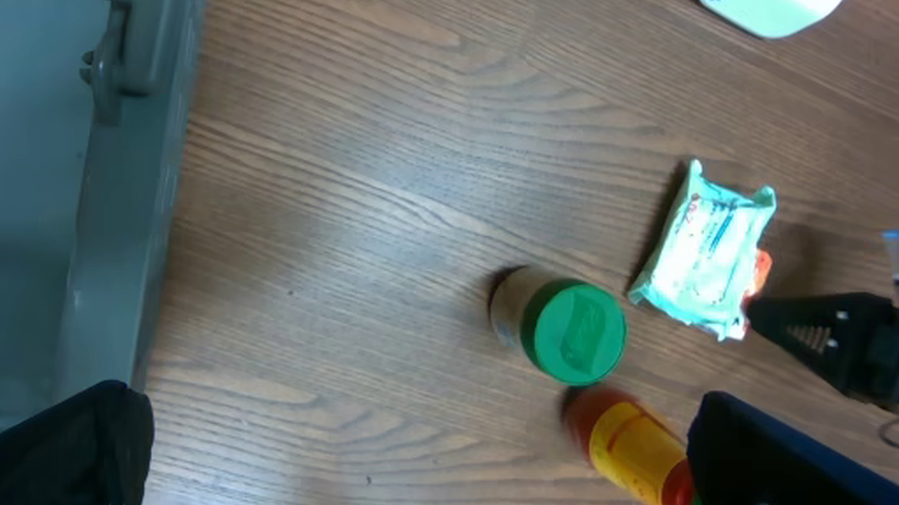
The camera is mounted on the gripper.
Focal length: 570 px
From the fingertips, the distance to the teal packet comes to 41.1cm.
